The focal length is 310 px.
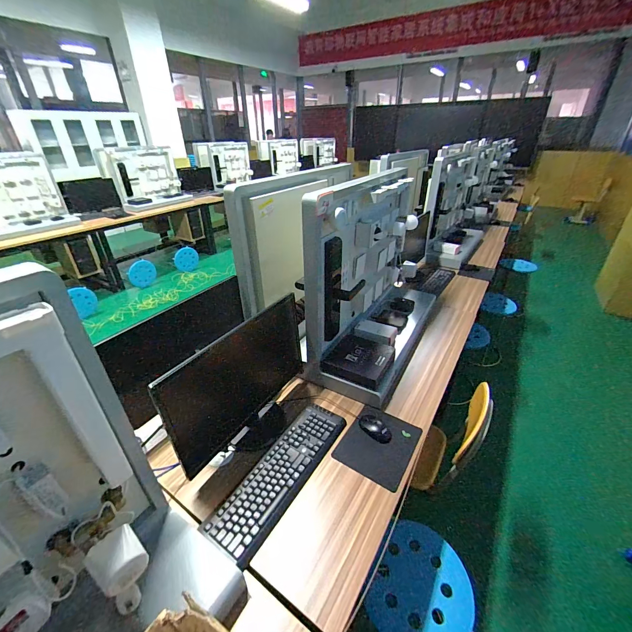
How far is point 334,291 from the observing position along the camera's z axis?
3.504 ft

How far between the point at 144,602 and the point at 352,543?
434mm

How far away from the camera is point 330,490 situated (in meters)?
0.825

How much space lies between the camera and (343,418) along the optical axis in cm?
101.7

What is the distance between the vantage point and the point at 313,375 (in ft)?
3.800

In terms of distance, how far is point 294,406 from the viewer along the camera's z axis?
1078 mm

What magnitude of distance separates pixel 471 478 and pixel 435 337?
0.591 meters

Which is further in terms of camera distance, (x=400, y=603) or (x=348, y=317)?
(x=348, y=317)

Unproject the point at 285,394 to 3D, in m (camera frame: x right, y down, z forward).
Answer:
(-0.110, 0.281, 1.107)

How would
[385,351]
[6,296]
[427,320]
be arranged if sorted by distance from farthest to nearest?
[427,320] → [385,351] → [6,296]

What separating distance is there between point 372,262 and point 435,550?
1.016m

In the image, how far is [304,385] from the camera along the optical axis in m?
1.163

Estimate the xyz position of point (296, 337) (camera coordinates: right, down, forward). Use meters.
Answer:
(-0.072, 0.077, 1.106)

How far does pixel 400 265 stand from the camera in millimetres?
1537

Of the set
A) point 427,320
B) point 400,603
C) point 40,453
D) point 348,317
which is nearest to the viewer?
point 40,453

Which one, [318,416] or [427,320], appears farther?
[427,320]

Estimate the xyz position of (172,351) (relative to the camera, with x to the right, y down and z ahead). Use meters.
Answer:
(-0.448, 0.109, 0.959)

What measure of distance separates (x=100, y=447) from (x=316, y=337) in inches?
27.94

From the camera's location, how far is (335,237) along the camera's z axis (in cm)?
98.2

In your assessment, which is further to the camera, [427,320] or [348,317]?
[427,320]

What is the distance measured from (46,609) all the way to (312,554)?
0.484m

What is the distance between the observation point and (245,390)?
99.3cm

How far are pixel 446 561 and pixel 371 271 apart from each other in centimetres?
102.0
